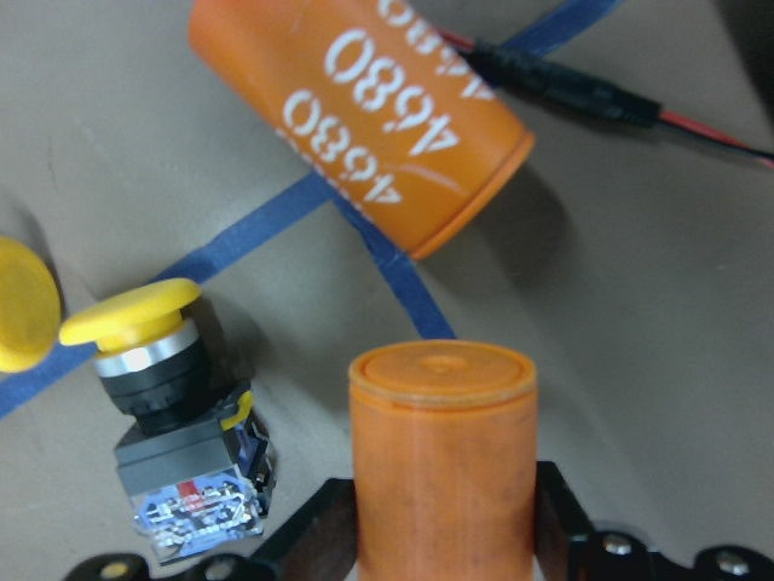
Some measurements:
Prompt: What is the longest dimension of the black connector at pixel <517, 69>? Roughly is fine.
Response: approximately 6 cm

